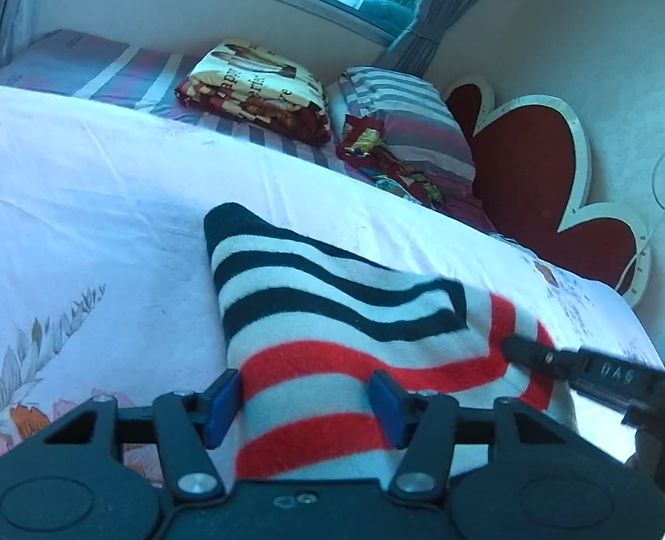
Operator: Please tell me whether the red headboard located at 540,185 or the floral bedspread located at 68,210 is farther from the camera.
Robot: the red headboard
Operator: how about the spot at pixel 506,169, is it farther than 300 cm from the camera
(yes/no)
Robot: no
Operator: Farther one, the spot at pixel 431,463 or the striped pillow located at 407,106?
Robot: the striped pillow located at 407,106
